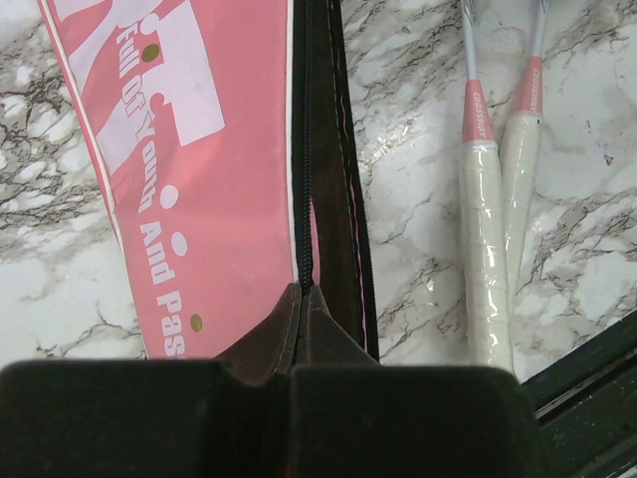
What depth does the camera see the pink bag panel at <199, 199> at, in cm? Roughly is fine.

Close to 25 cm.

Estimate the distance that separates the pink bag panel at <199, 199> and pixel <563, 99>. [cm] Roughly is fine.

Looks like 28 cm.

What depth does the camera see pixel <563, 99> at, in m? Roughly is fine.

Depth: 0.29 m.

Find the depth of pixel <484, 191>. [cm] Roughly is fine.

25 cm from the camera.

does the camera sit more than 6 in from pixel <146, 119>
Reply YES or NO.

YES.

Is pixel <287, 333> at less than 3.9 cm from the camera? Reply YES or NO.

NO.

